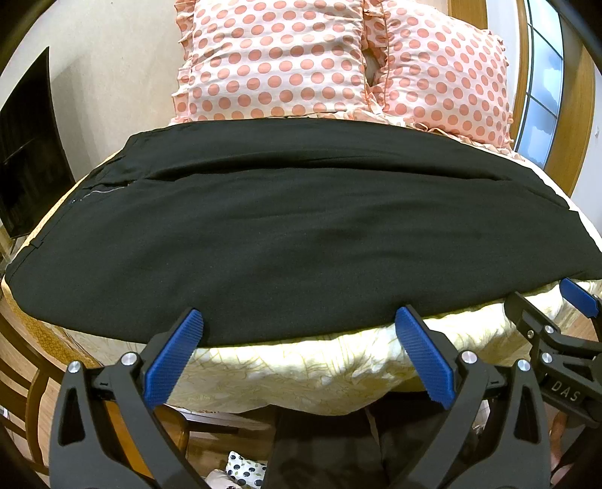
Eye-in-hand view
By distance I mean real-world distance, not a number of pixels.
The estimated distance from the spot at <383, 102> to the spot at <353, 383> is 571 mm.
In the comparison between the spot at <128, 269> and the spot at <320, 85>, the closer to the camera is the spot at <128, 269>.
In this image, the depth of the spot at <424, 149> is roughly 245 mm.
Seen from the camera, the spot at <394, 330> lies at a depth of 106 mm.
